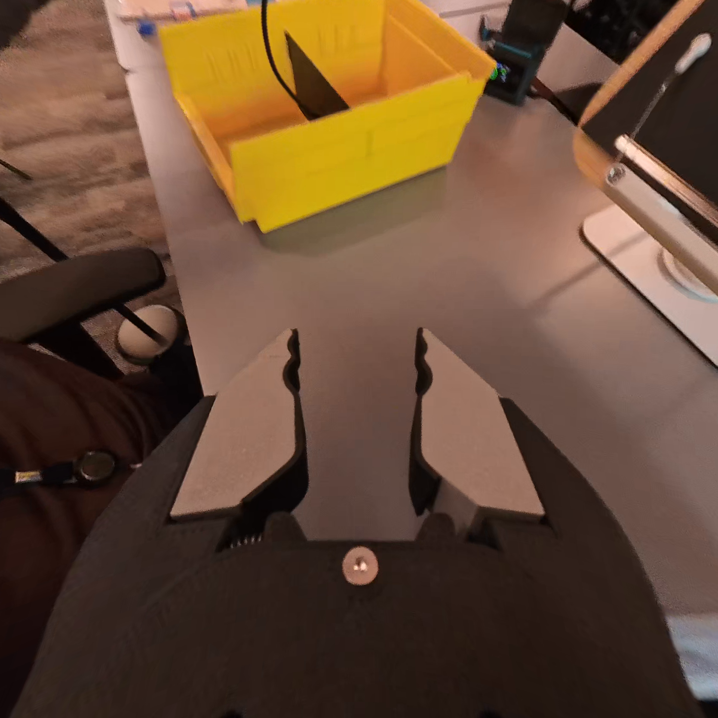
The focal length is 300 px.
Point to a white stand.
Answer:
[641,241]

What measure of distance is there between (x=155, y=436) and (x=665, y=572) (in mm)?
469

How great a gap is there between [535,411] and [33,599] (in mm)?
408

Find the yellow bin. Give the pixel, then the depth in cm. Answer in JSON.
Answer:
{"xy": [349, 171], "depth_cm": 32.2}

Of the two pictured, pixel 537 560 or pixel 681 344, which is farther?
pixel 681 344

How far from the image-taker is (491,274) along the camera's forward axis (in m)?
0.330

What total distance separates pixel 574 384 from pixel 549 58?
1.928 ft

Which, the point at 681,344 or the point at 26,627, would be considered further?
the point at 681,344

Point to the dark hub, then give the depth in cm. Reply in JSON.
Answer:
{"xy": [310, 85], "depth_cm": 36.3}

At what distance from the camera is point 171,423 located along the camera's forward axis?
0.368 m

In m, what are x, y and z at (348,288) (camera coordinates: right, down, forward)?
(-0.011, -0.074, 0.318)

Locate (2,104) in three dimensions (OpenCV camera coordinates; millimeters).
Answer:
(-1891, -1347, 1597)

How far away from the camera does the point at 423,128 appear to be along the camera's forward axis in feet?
1.059

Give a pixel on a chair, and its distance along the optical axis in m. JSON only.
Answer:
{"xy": [70, 287], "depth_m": 0.372}

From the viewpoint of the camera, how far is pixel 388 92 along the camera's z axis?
0.437 m

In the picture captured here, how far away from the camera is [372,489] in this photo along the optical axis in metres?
0.243

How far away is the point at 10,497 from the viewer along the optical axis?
22.1 centimetres

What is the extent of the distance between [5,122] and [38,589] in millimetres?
2486

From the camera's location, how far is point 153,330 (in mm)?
1084

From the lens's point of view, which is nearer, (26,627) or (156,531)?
(156,531)

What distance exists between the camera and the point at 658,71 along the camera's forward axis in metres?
0.244

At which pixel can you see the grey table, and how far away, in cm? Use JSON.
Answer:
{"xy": [388, 279], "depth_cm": 32.4}
